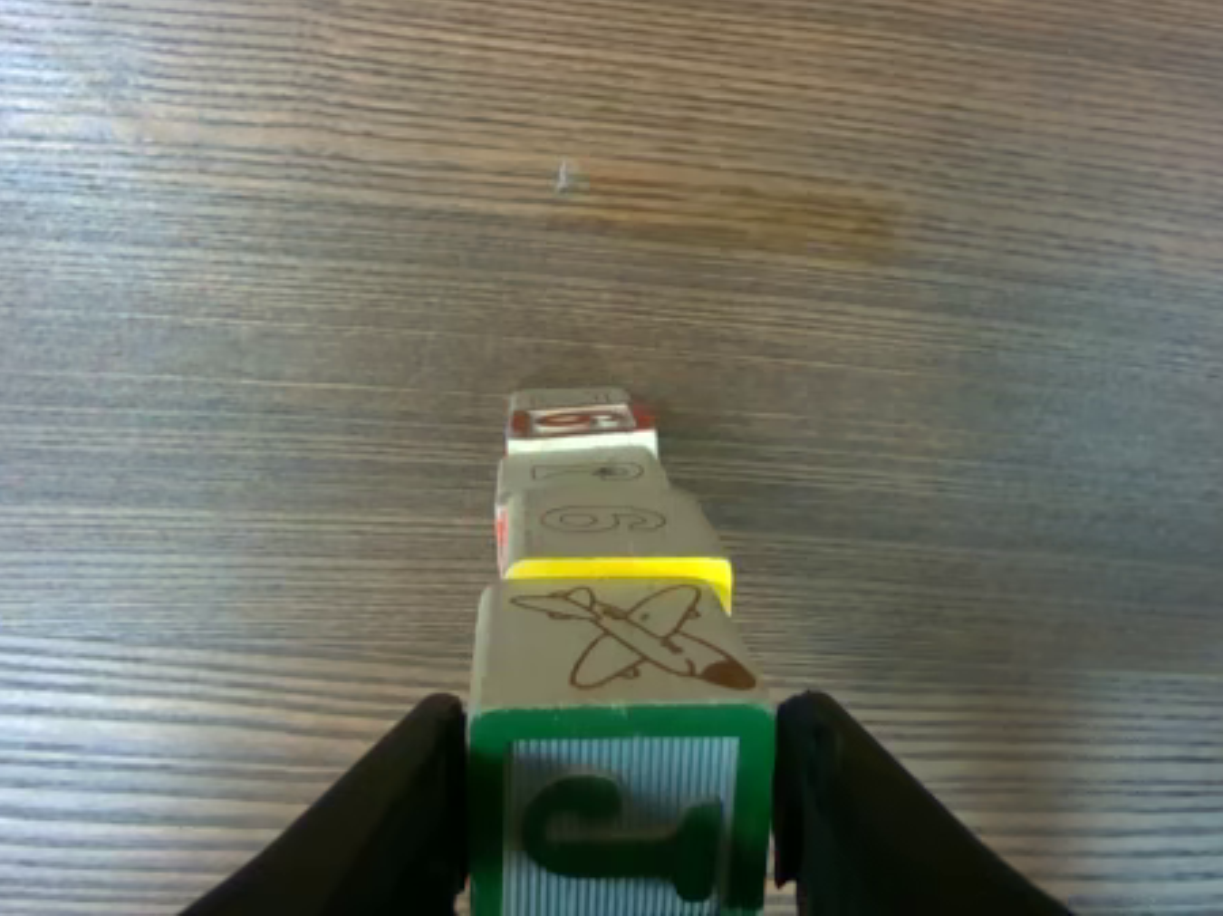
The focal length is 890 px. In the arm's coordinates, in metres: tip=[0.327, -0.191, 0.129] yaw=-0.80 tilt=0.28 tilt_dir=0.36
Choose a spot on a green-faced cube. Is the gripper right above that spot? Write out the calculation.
Green-faced cube: at (618, 689)
Where the gripper would land: (627, 741)
Offset right in the image: about -0.002 m
Offset up in the image: about 0.008 m
Image right, in the arm's axes = (cos(yaw), sin(yaw)) = (cos(-0.80), sin(-0.80)) = (0.697, -0.717)
Image up, in the arm's axes = (-sin(yaw), cos(yaw)) = (0.717, 0.697)
Move = offset right * image right + offset up * image up = -0.002 * (0.697, -0.717) + 0.008 * (0.717, 0.697) = (0.004, 0.007) m
Goal = tip + move = (0.327, -0.191) + (0.004, 0.007) = (0.331, -0.184) m
Length of the move = sqrt(0.004^2 + 0.007^2) = 0.008 m
Lined up (within 0.02 m)? 0.008 < 0.02, so yes
